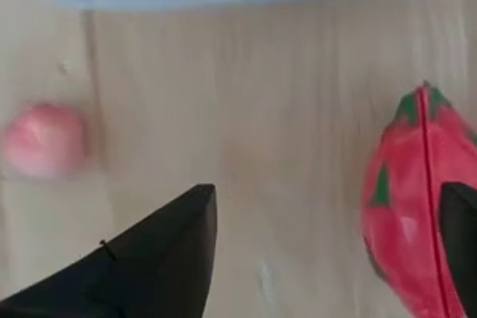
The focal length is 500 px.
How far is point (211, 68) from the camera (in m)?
0.188
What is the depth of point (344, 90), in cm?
18.3
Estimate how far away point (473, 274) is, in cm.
8.9
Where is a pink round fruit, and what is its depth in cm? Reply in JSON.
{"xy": [43, 139], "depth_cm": 17.3}
